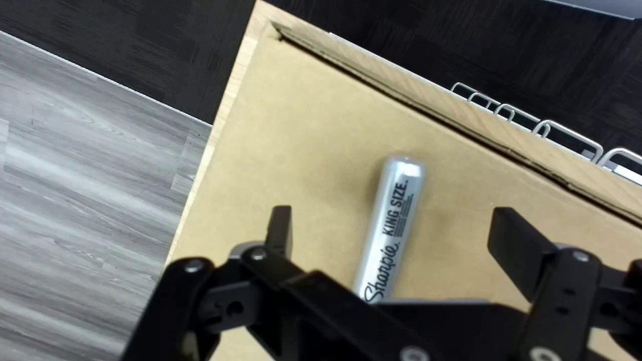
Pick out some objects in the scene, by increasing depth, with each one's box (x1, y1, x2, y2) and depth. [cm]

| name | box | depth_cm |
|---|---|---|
| silver Sharpie marker | [353, 156, 425, 303] | 17.8 |
| brown cardboard sheet | [170, 27, 642, 309] | 18.6 |

